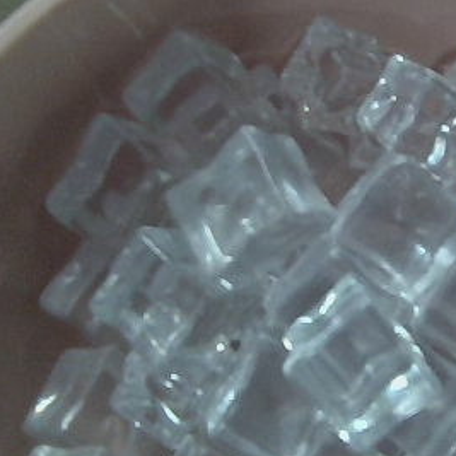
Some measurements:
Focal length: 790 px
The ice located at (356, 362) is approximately 3 cm in width.
